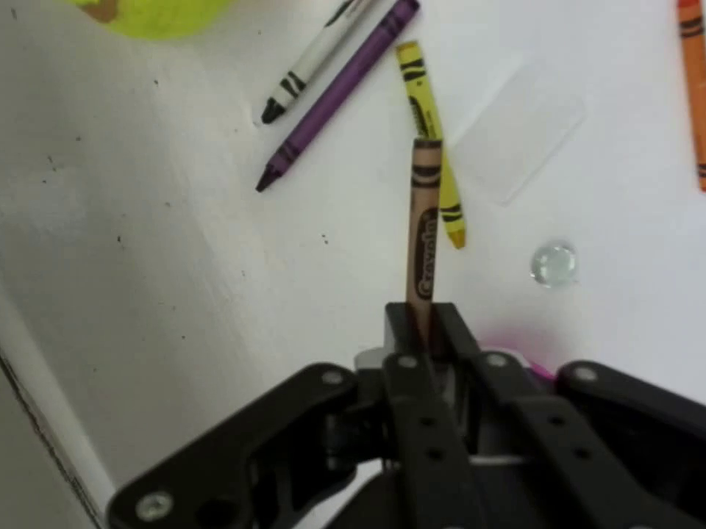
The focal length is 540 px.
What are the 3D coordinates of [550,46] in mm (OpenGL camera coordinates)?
(75, 84, -212)

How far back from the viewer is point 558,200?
234mm

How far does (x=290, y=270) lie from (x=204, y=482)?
14.8cm

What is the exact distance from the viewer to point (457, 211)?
0.23m

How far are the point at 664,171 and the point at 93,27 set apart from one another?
234 mm

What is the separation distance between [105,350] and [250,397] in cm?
6.8

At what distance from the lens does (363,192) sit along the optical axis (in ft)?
0.73

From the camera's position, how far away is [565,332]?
258 mm

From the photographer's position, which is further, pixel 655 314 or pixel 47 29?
pixel 655 314

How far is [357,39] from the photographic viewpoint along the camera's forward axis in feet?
0.66

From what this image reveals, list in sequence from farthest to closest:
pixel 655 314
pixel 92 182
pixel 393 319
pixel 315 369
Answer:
pixel 655 314 > pixel 92 182 > pixel 393 319 > pixel 315 369

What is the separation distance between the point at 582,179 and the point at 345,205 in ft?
0.33

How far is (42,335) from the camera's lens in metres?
0.23

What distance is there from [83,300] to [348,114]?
0.447 ft

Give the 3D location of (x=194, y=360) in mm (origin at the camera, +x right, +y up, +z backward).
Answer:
(-72, -44, -241)

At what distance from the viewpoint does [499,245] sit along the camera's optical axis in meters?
0.24

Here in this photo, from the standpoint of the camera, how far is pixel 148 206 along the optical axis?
215 millimetres

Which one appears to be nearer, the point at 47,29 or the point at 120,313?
the point at 47,29

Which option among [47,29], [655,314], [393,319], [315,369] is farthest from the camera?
[655,314]

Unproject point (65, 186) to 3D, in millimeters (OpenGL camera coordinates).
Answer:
(-114, 31, -209)

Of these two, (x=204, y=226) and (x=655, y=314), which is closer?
(x=204, y=226)

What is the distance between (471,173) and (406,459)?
6.27 inches

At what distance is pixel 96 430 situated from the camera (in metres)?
0.25
